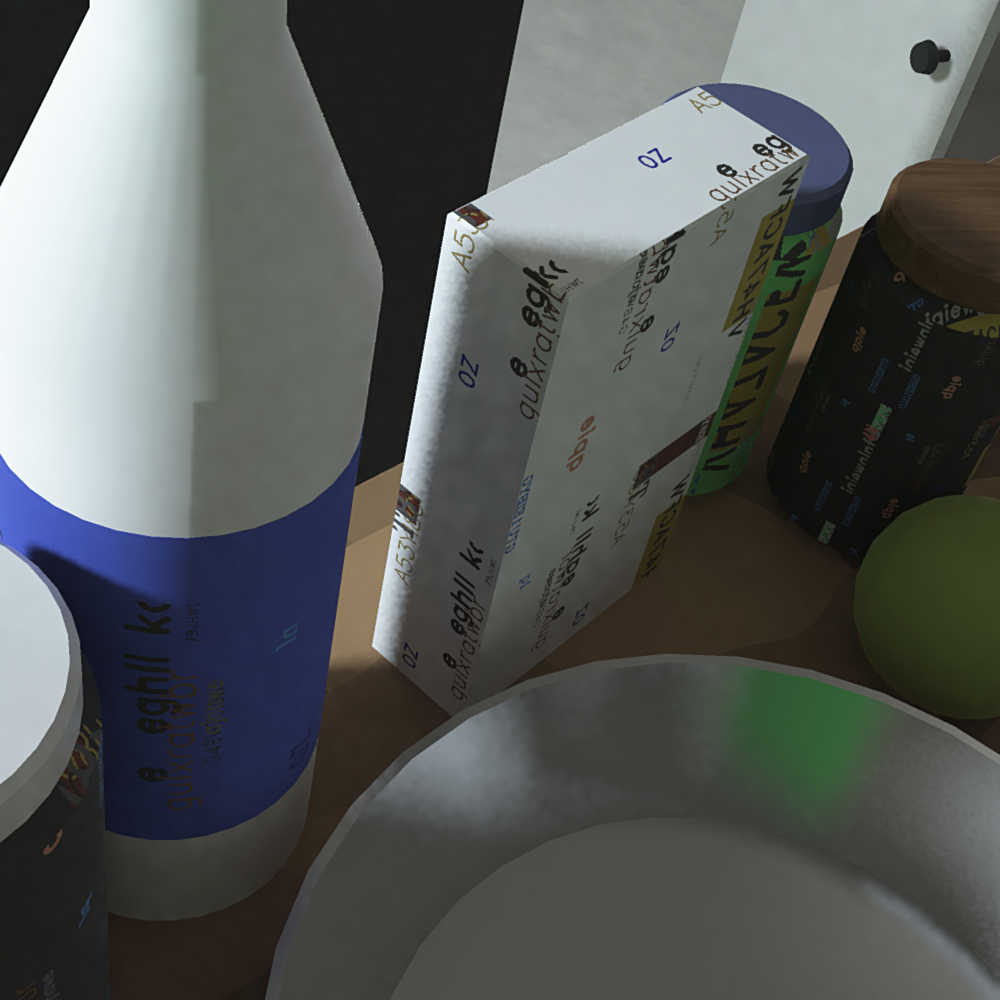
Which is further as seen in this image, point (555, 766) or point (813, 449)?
point (813, 449)

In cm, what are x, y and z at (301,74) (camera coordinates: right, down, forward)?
(-3.4, -7.3, 26.8)

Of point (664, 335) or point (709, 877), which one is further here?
point (709, 877)

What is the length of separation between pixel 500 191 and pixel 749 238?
0.241 feet

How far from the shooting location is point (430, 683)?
0.46 m

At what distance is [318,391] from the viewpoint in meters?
0.29

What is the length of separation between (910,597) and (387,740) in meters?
0.16

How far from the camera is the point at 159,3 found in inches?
9.53

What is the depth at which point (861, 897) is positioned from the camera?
17.35 inches

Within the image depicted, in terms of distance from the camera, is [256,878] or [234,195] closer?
[234,195]

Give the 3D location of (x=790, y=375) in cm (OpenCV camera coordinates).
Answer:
(11.0, -4.7, 59.8)

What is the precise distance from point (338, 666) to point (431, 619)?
1.60 inches

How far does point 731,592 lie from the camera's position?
0.52 m

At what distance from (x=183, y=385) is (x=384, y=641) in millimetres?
209

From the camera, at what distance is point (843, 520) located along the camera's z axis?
52.1 cm

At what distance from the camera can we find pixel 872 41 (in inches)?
53.96

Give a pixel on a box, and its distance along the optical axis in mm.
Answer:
[573,387], 376 mm

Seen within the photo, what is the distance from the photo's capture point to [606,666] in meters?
0.43
